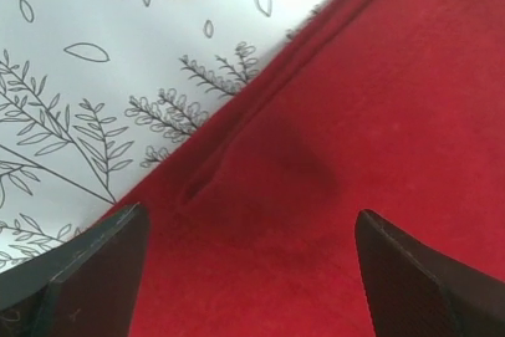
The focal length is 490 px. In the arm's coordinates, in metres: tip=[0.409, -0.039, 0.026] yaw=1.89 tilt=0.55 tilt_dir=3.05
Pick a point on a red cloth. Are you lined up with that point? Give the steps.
Red cloth: pixel (464, 100)
Where the gripper would land: (239, 204)
Offset right in the picture ≈ 0.075 m
Offset up in the picture ≈ 0.031 m
Picture right, in the arm's axes = (cos(yaw), sin(yaw)) = (cos(1.89), sin(1.89)) = (-0.314, 0.949)
Picture up, in the arm's axes = (-sin(yaw), cos(yaw)) = (-0.949, -0.314)
Move = offset right · picture right + offset up · picture up = 0.075 · (-0.314, 0.949) + 0.031 · (-0.949, -0.314) = (-0.053, 0.061) m
New position = tip + move = (0.409, -0.039) + (-0.053, 0.061) = (0.356, 0.022) m
Length of the move = √((-0.053)² + 0.061²) = 0.081 m
Lined up (within 0.02 m)? 0.081 ≥ 0.02, so no
